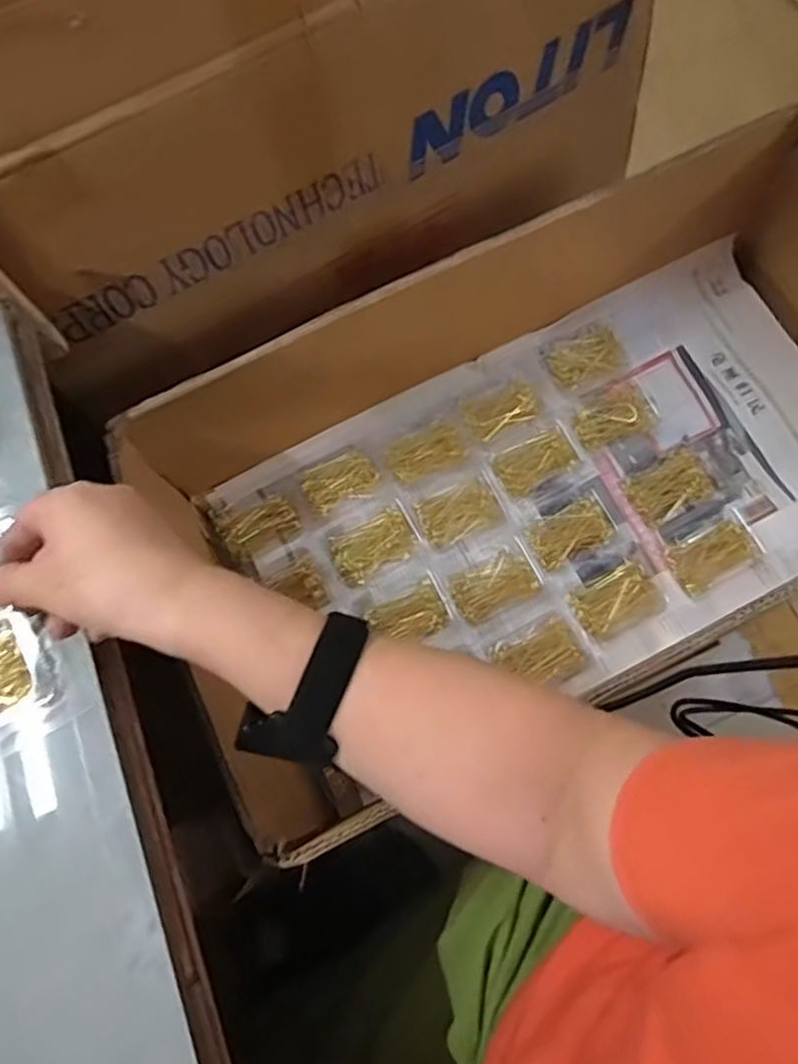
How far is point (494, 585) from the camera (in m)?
0.606
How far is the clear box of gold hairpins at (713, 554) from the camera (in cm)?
60.5
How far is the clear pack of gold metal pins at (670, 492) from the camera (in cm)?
62.4
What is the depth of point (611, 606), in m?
0.584
